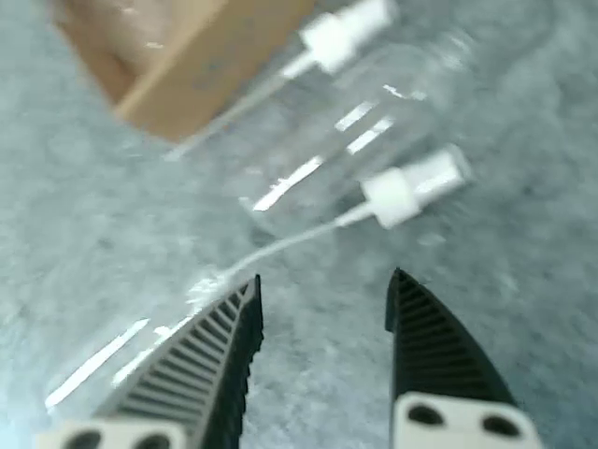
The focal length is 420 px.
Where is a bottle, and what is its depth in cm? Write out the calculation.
Location: (395, 98)
Edges: (362, 64), (424, 138)
Size in the image = sqrt((424 - 362)^2 + (138 - 64)^2) = 97 px
True size: about 4.5 cm
Depth = focal length * true size / size in the image = 420 * 4.5 / 97 = 19.5 cm
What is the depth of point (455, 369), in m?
0.09
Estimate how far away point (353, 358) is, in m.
0.19
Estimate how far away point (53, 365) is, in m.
0.31
